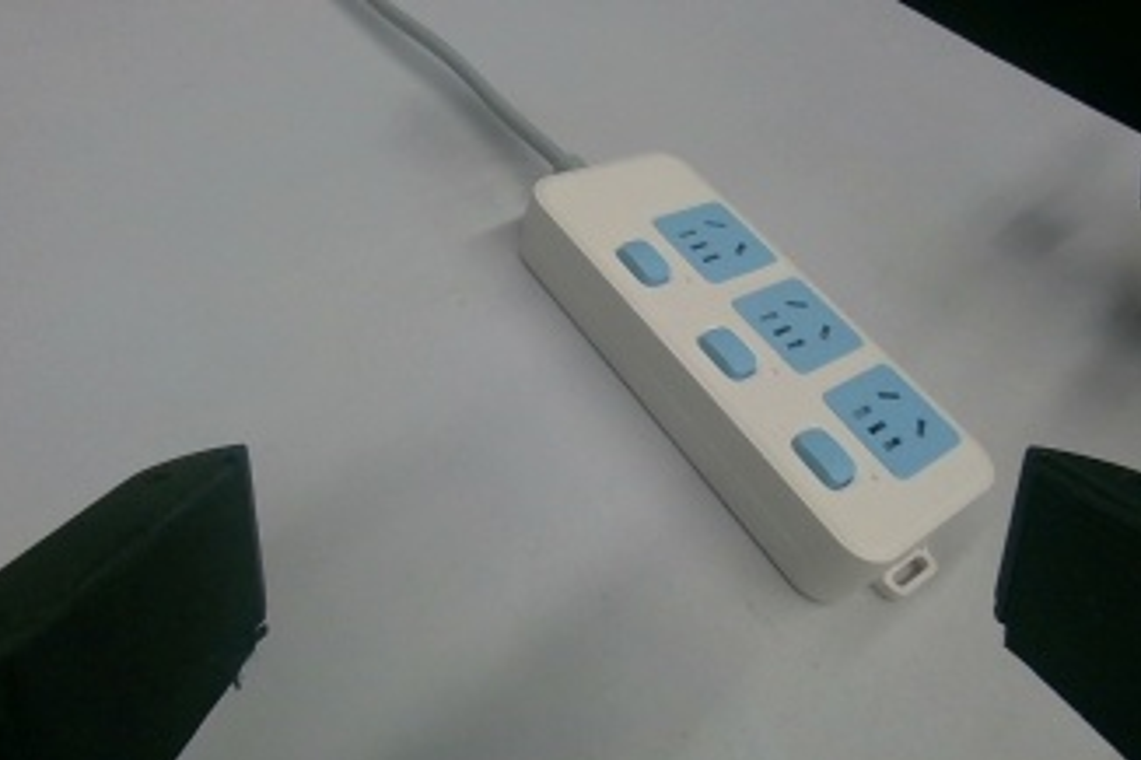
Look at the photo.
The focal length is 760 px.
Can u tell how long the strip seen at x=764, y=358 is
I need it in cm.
16.7 cm
